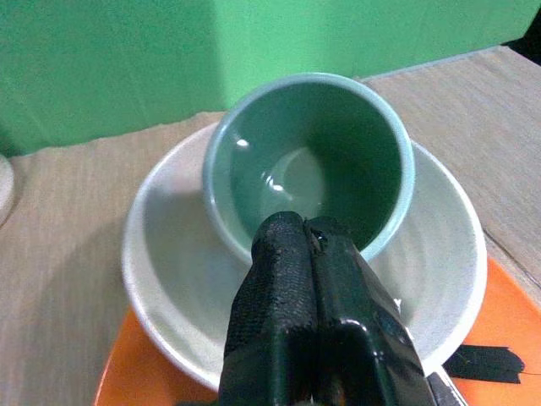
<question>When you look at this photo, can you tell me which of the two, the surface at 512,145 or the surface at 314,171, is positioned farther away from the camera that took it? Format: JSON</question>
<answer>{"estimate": "surface at 512,145"}</answer>
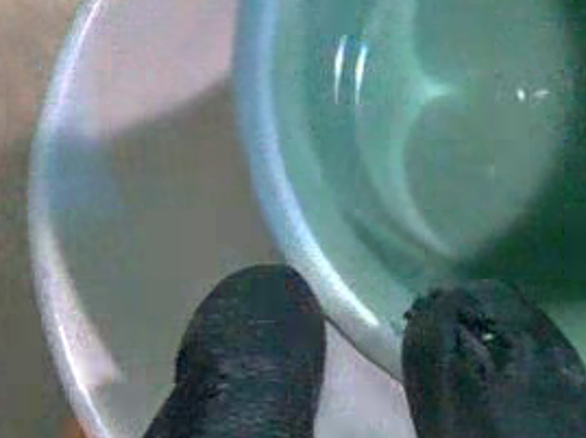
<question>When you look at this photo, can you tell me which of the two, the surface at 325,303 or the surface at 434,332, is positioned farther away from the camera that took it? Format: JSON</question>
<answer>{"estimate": "surface at 325,303"}</answer>
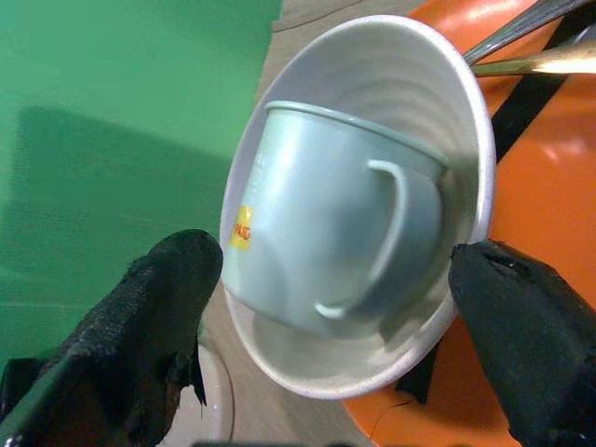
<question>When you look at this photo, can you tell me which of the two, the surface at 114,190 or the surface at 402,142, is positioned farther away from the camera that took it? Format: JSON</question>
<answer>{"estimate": "surface at 114,190"}</answer>
